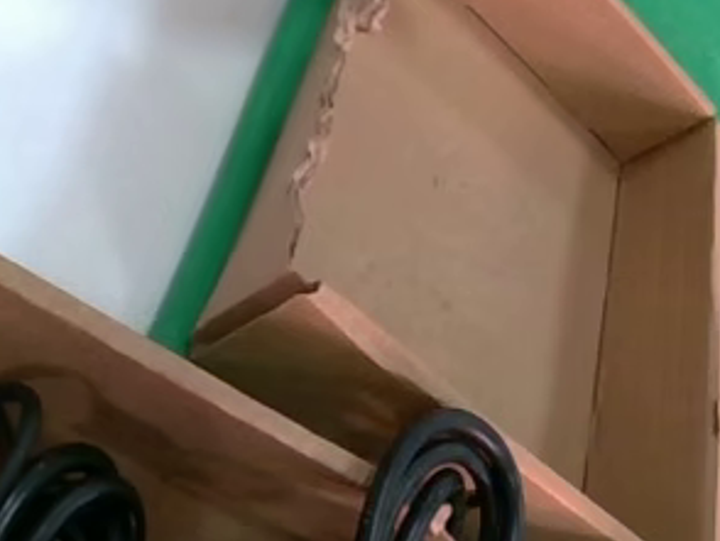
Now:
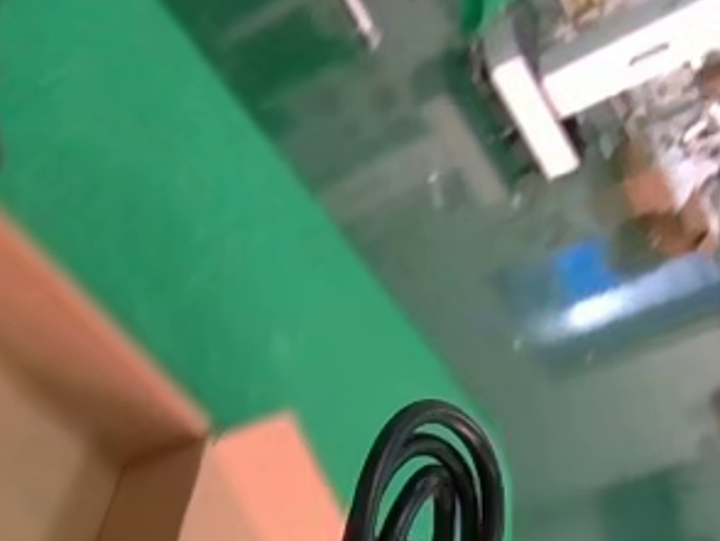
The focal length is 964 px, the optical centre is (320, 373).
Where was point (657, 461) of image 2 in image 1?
out of view
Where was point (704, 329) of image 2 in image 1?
out of view
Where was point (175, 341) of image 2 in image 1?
hidden
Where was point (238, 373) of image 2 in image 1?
hidden
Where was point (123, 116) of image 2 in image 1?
out of view
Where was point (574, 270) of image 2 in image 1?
out of view
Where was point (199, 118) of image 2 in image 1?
out of view
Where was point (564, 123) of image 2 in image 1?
out of view
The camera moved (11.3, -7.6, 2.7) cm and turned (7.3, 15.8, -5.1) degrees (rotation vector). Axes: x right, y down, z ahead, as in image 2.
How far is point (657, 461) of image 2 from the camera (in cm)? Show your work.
Same point in image 1: out of view, so can't triangulate
Depth by eye: about 422.9 cm
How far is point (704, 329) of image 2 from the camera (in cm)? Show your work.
Same point in image 1: out of view, so can't triangulate
Depth by eye: about 590.4 cm
